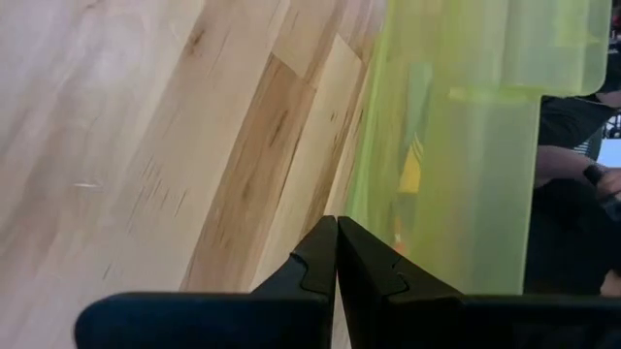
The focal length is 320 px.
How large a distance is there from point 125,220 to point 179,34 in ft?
0.29

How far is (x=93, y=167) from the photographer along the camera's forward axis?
0.13 metres

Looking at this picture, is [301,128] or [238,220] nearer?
[238,220]

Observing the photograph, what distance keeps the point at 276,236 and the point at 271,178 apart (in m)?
0.04

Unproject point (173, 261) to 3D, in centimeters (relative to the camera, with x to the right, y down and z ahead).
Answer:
(-6.9, 4.2, 15.5)

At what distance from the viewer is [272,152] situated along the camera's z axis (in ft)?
0.63

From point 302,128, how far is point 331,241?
0.446 feet

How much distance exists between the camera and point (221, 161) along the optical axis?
0.17 m

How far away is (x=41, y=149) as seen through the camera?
0.378 feet

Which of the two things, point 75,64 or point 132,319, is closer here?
point 132,319

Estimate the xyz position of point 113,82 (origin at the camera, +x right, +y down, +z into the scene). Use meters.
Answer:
(-0.083, -0.039, 0.129)

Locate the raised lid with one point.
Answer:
[369, 194]

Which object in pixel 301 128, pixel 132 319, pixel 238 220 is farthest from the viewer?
pixel 301 128

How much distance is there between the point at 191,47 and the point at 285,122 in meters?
0.07

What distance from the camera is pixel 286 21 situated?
0.627 feet

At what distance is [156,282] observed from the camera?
150 mm

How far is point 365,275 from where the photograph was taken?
0.227 ft

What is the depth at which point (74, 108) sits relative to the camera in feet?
0.40
